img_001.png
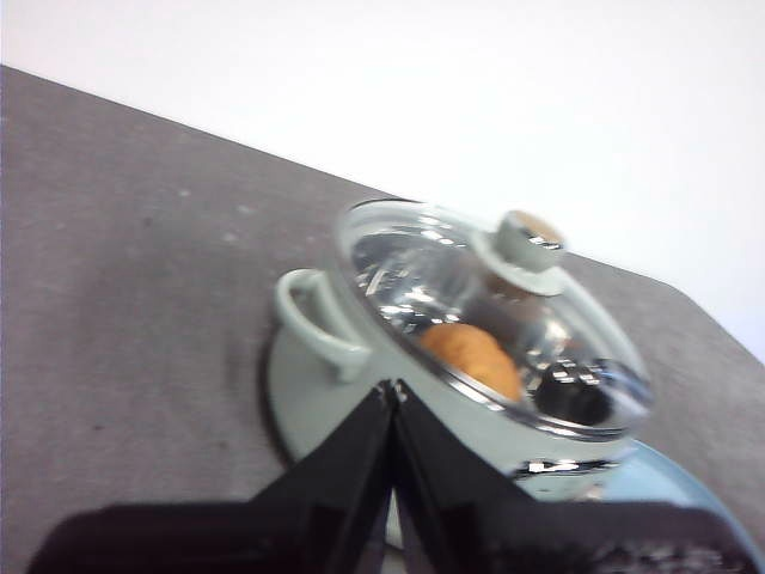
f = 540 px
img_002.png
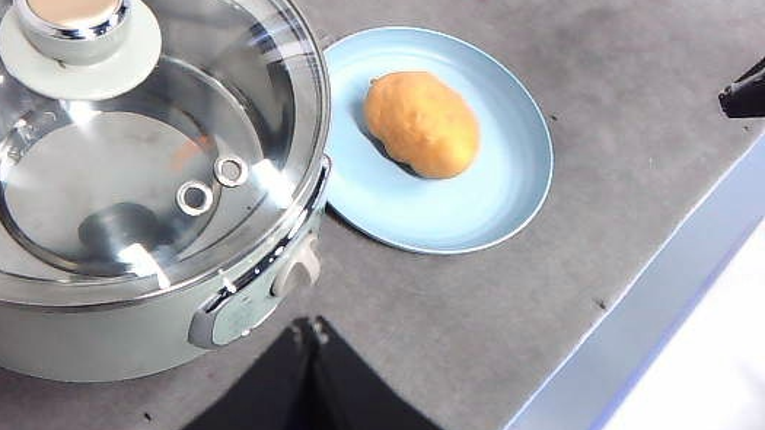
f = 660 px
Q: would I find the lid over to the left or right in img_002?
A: left
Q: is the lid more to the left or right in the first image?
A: right
